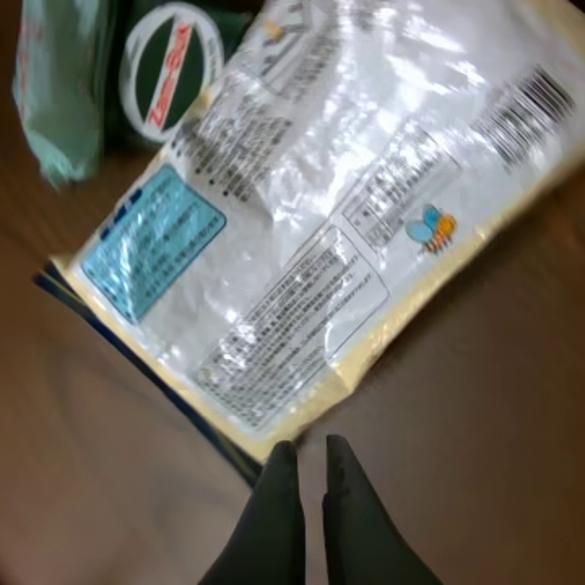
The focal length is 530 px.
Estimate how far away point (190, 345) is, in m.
0.20
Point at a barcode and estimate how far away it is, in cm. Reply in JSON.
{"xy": [535, 106], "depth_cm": 15.1}
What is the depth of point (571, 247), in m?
0.19
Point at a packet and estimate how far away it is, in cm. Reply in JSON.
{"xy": [394, 116], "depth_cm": 16.3}
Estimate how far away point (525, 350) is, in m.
0.20
